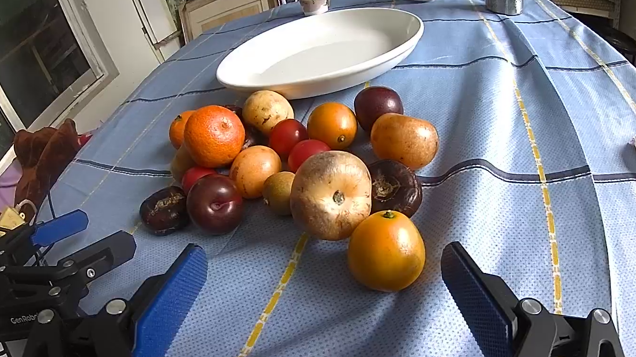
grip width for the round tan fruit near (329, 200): 4 centimeters
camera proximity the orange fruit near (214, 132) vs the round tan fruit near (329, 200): The round tan fruit
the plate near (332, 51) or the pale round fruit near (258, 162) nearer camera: The pale round fruit
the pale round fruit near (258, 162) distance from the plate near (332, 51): 23 centimeters
